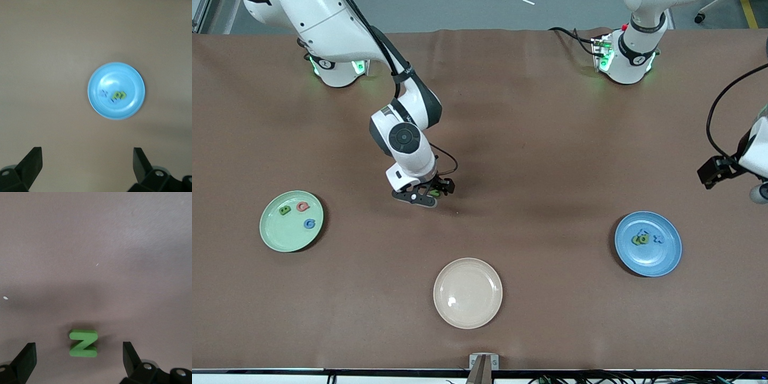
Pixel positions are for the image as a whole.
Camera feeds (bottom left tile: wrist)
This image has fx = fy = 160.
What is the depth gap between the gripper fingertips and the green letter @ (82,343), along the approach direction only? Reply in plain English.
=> Projected onto the approach axis, the distance from the fingertips to the green letter @ (82,343) comes to 0.013 meters.
